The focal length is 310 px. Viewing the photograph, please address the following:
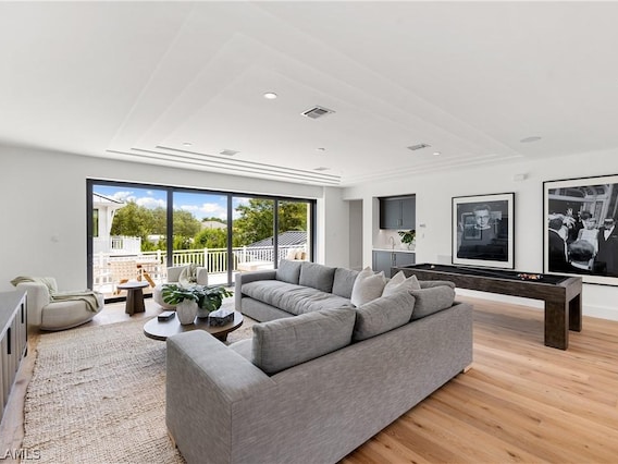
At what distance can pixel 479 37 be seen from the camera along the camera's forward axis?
6.22ft

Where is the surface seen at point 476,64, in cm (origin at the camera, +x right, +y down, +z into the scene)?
(120, -120, 223)

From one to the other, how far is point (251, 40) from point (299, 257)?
6.57 meters

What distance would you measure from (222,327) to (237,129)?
226 centimetres

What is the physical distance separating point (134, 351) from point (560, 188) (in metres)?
6.33

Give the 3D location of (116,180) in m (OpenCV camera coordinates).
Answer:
(-3.25, -0.88, 5.28)

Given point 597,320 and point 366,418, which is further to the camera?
point 597,320

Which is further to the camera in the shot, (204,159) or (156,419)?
(204,159)

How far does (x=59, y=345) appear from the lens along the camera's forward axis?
11.1 feet

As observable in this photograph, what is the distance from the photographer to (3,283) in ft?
14.4

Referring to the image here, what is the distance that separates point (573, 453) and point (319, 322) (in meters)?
1.70

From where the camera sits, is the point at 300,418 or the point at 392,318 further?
the point at 392,318

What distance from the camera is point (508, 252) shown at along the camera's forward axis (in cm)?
542

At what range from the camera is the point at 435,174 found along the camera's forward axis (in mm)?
6425

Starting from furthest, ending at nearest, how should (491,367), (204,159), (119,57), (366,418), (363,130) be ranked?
(204,159), (363,130), (491,367), (119,57), (366,418)

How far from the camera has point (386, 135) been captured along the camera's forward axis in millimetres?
3965

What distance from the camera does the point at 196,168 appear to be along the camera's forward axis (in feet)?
19.1

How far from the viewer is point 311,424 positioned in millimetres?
1512

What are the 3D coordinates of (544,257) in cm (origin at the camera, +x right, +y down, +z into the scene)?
(385, 42, 504)

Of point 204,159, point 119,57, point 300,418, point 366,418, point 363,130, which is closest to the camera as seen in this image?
point 300,418

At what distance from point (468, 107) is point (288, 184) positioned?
496 cm

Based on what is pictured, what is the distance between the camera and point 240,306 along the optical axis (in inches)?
182

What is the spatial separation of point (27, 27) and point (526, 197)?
6.39 m
